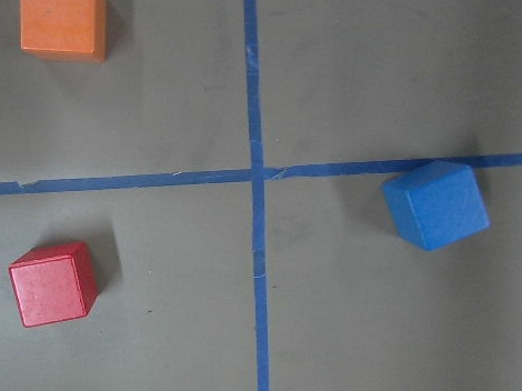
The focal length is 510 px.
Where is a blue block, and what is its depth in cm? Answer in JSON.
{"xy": [437, 207], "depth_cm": 36.7}
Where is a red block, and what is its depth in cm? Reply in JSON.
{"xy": [51, 277], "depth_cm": 37.3}
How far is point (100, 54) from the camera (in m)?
0.37
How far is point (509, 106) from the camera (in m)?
0.40
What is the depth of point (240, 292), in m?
0.43
